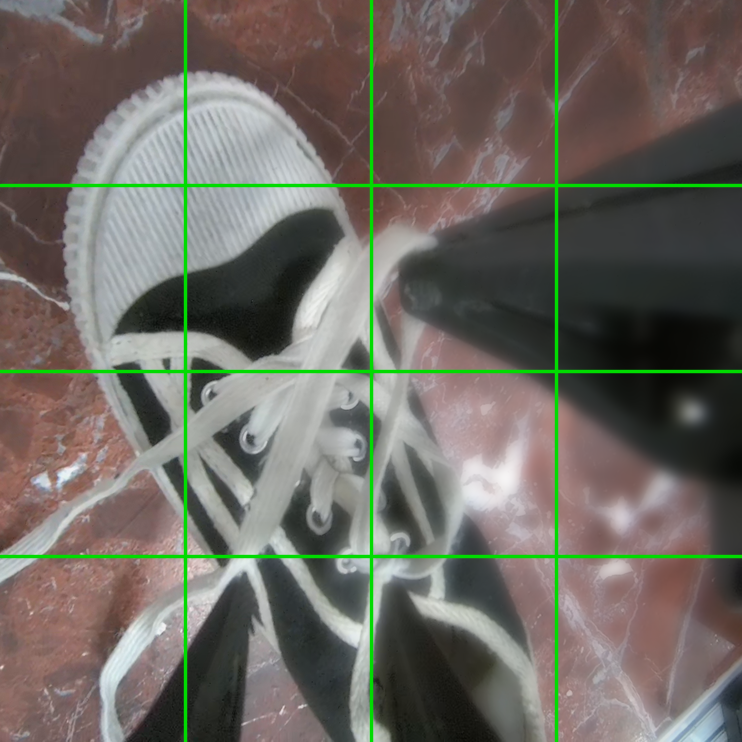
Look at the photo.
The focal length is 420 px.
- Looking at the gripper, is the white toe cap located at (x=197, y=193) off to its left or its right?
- left
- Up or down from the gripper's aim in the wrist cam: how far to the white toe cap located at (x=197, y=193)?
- 7.7 centimeters up
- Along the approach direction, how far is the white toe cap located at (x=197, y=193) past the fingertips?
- 6.1 centimeters
